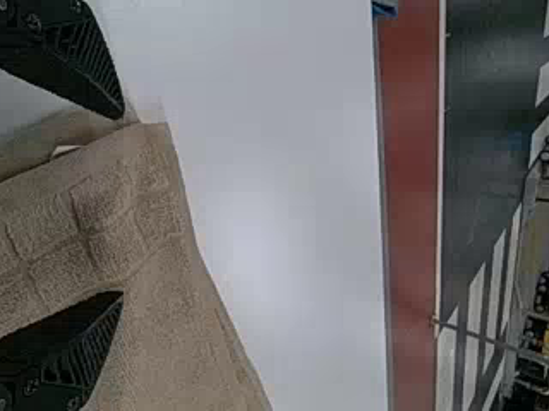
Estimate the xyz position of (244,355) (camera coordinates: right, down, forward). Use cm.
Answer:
(-2.5, 12.2, 30.2)

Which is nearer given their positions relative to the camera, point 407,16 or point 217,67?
point 217,67

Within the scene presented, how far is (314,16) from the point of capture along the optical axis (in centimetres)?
30.6

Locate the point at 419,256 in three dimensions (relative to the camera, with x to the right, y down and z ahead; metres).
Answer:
(1.122, 0.393, 2.898)

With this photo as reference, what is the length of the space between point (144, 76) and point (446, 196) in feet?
10.892

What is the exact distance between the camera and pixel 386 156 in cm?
223.2

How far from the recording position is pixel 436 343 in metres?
3.607

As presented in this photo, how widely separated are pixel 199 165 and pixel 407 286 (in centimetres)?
284.6

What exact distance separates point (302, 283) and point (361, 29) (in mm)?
249

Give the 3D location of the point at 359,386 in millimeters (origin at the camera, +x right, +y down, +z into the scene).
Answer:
(110, 235, 482)

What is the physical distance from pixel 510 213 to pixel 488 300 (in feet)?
4.299

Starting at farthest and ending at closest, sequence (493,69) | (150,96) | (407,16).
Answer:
(493,69) > (407,16) > (150,96)

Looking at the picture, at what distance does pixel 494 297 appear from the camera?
5.423m

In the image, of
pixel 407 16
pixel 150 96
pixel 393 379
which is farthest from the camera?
pixel 393 379

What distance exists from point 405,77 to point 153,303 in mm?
2347

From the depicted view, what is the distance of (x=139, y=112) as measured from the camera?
21.1 cm

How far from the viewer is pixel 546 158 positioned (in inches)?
251.06

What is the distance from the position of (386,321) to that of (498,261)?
3.471 metres

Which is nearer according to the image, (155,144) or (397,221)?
(155,144)

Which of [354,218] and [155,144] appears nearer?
[155,144]

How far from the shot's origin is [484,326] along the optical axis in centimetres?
522.5

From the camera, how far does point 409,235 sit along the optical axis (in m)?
2.681

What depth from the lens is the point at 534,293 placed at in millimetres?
8004
